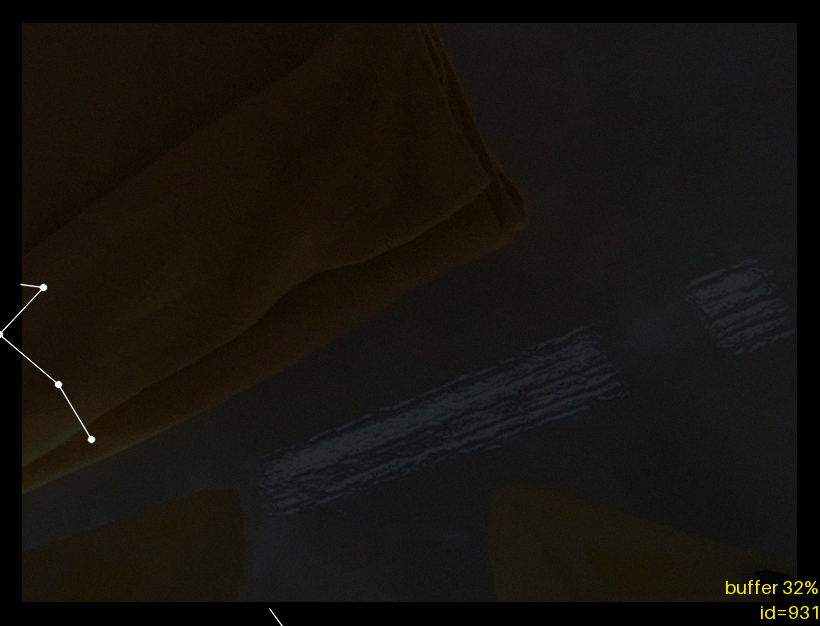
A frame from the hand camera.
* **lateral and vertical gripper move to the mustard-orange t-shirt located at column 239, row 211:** Left 2.6 cm and up 3.0 cm
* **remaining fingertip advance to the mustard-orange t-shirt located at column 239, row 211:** 5.3 cm
